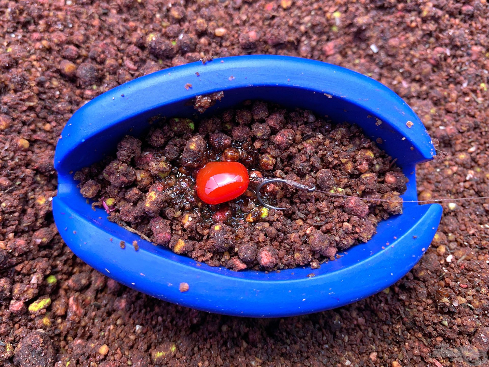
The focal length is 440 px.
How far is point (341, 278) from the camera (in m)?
0.07
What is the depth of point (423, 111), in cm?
9.0
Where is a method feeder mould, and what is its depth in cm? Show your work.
Location: (240, 87)
Edges: (58, 181), (440, 208)
Size in pixels = √((440 - 58)² + (208 - 181)²) = 383 px
Physical size ≈ 6.2 cm
Depth = focal length × physical size / size in pixels = 440 × 6.2 / 383 = 7.1 cm
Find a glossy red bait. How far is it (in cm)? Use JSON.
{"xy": [221, 181], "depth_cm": 7.4}
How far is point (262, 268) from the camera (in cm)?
7.4
